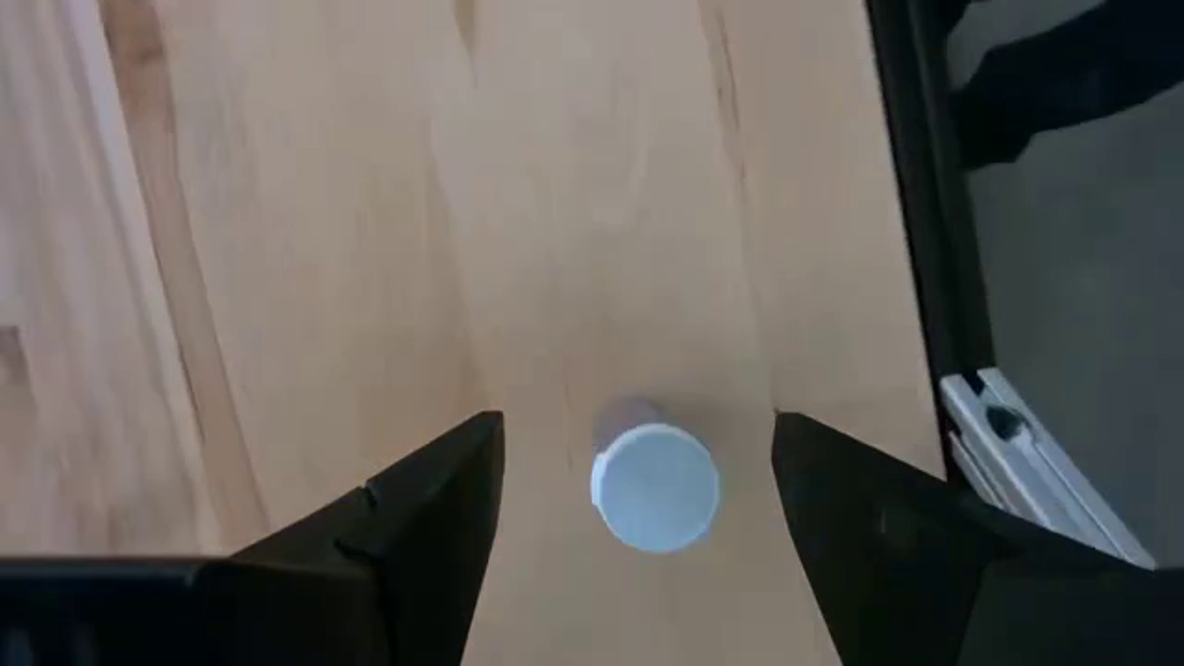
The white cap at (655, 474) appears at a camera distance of 13.2 cm.
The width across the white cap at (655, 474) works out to 2.7 cm.
